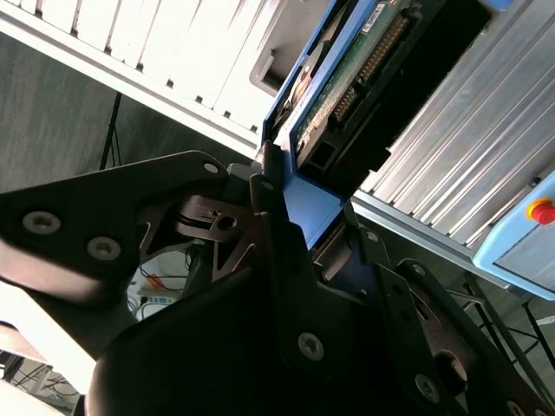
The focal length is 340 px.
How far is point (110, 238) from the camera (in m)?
0.072
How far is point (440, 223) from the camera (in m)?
0.544
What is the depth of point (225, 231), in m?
0.113
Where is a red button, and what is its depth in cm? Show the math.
Position in the image: (542, 212)
Edges: (542, 203), (542, 224)
Apparent size = 224 - 203 = 21 px
Real size ≈ 3.0 cm
Depth = focal length * real size / apparent size = 340 * 3.0 / 21 = 48.6 cm
